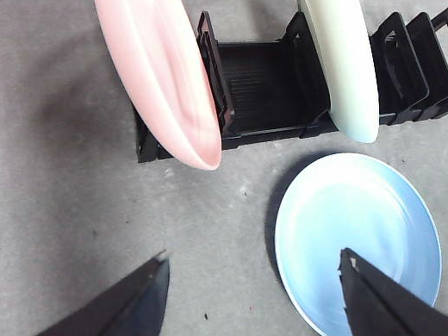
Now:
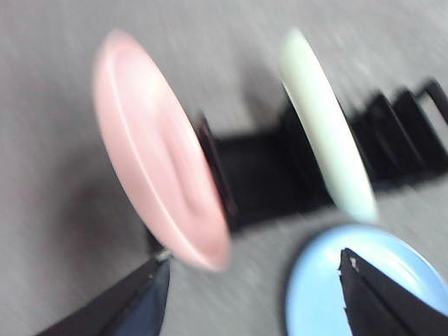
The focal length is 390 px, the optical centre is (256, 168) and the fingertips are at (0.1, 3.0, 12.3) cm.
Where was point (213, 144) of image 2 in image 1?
[215, 49]
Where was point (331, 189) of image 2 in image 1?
[337, 113]
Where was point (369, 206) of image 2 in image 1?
[373, 134]
